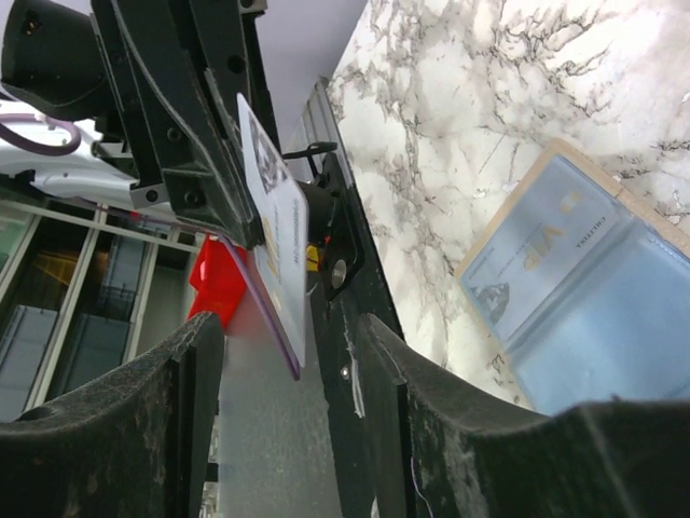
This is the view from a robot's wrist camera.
**Question:** Give me the depth of the spot at <419, 180>.
**Answer:** 39 centimetres

**Question:** Tell me by how much the spot at <281, 196> is farther from the camera than the spot at <475, 450>.
**Answer:** 8 centimetres

**Question:** Is the spot at <88, 253> further back in the scene than the spot at <344, 350>?
**Answer:** yes

**Question:** how far is the spot at <554, 140> from the spot at <419, 180> in real life
**Answer:** 13 centimetres

**Question:** The spot at <88, 253> is how far from the spot at <366, 271>?
**Answer:** 265 centimetres

